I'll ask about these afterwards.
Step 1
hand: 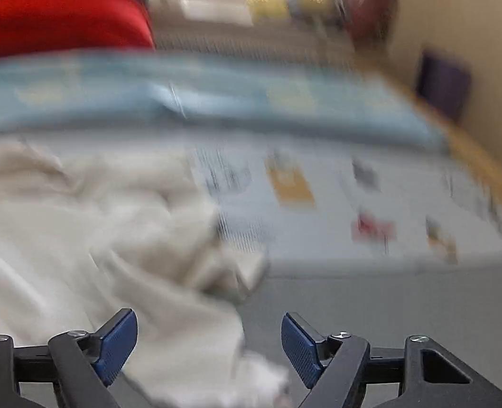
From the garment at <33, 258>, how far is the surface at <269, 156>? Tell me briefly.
About 417 millimeters.
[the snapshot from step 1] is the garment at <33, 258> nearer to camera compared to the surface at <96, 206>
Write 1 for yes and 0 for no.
1
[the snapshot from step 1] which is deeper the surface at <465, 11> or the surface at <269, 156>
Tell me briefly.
The surface at <465, 11> is deeper.
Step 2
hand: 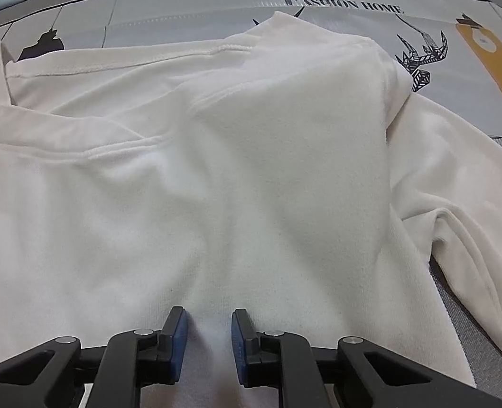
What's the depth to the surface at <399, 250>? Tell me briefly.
I'd estimate 154 millimeters.
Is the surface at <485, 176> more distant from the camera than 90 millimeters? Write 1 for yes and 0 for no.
1
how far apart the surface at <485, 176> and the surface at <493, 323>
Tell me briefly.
~101 millimeters
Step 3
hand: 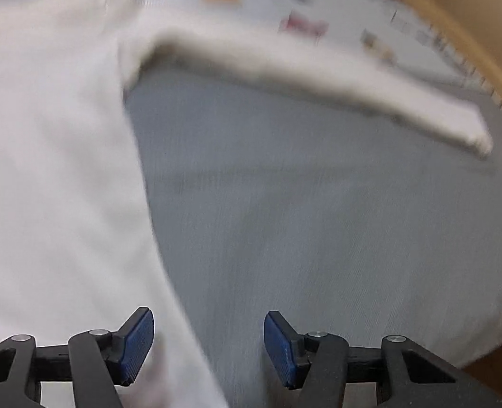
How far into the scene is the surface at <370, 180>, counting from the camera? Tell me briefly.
I'd estimate 297 millimeters.
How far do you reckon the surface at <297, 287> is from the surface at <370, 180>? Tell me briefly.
Around 132 millimeters.
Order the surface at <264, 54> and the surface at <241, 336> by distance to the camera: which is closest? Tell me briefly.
That would be the surface at <241, 336>.
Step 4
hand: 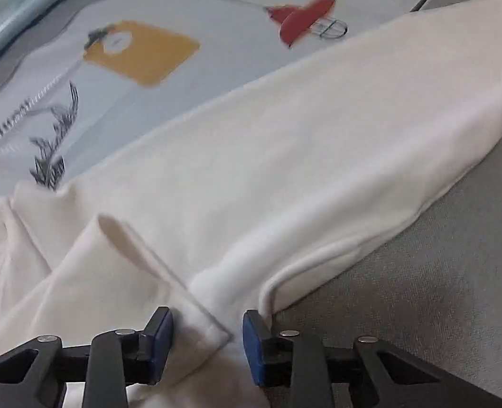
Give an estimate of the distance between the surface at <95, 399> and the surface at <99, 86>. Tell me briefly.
The distance is about 272 millimeters.
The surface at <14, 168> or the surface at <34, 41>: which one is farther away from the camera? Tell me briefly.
I'd go with the surface at <34, 41>.
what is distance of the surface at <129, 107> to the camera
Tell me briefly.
251 millimeters.
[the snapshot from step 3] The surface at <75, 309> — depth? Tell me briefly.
Approximately 170 millimeters.
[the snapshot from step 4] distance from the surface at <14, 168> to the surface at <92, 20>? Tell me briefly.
About 198 millimeters apart.
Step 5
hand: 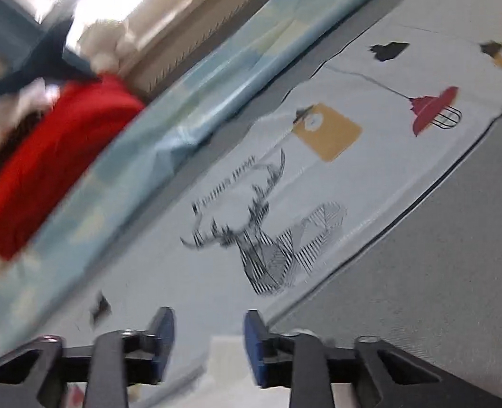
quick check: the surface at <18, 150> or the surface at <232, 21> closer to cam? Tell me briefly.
That would be the surface at <18, 150>.
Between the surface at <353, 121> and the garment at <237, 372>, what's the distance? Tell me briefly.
317 millimeters
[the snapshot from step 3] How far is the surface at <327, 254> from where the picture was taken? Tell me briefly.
Estimated at 238 millimeters.
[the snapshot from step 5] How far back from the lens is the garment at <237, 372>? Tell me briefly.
It's roughly 299 millimeters from the lens.
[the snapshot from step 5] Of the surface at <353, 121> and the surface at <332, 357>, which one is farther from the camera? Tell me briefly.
Looks like the surface at <353, 121>.
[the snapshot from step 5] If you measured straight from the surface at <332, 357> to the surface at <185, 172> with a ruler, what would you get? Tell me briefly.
I get 578 millimeters.
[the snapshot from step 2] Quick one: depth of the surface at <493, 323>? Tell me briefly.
154 millimeters.
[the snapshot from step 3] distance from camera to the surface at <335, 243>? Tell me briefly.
Depth: 245 millimeters.
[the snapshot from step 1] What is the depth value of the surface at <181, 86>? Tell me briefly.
766 millimeters.
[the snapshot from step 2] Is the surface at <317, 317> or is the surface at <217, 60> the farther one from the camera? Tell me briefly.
the surface at <217, 60>
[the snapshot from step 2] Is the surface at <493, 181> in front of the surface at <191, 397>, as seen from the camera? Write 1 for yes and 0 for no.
0
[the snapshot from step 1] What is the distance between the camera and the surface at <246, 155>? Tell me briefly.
Depth: 595 millimeters.
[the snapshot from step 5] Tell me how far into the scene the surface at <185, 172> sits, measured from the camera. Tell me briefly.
It's roughly 638 millimeters from the lens.
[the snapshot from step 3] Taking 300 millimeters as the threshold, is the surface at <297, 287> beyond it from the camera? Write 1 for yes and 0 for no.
0
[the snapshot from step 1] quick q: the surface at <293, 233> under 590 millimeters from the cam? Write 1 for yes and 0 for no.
1
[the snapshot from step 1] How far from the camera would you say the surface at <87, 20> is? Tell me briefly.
Approximately 680 millimeters.
